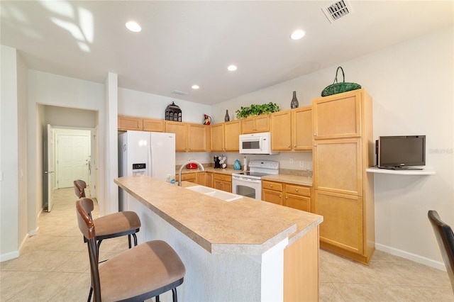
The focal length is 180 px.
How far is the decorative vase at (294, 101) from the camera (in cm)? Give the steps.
Edges: (294, 90), (294, 108)
Real span ≈ 31.5 cm
Apparent span = 108 − 90 = 18 px
Distance = focal length × real span ÷ apparent span = 180 × 31.5 ÷ 18 = 315.0 cm
